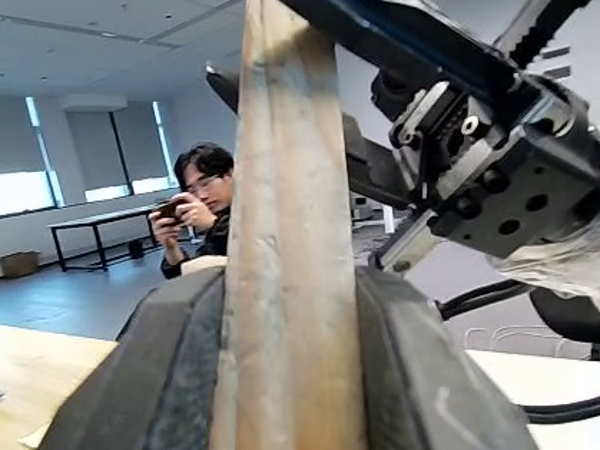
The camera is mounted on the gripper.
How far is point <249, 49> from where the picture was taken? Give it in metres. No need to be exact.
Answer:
about 0.13 metres
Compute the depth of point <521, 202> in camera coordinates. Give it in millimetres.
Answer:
about 169 millimetres
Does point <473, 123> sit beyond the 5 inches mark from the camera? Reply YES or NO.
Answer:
YES
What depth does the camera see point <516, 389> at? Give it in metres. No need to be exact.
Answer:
about 0.49 metres
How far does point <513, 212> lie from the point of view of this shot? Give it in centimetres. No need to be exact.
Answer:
about 17 centimetres
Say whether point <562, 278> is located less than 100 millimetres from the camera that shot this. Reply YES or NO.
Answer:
NO
